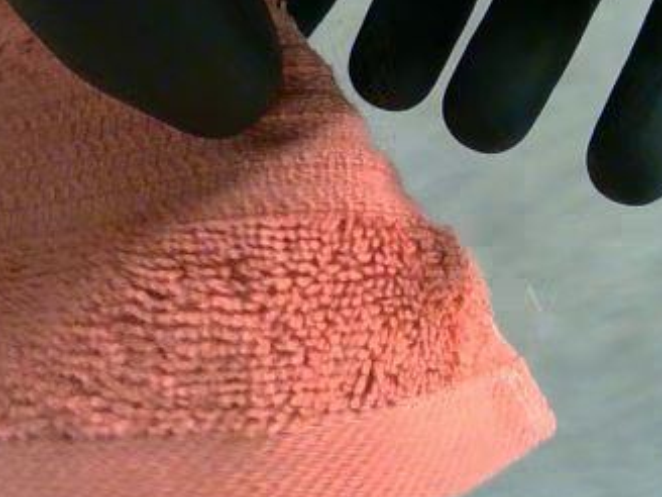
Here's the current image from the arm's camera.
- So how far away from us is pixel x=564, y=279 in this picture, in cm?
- About 64.7 centimeters from the camera.
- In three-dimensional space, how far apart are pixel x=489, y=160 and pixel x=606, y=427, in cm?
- Close to 24.5 centimeters.
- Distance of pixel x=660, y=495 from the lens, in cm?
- About 67.4 centimeters.
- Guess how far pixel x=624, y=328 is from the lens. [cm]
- Roughly 65.1 centimeters from the viewpoint.
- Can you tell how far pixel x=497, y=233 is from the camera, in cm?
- 64.4 centimeters, roughly.
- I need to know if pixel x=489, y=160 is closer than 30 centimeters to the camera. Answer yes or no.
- no
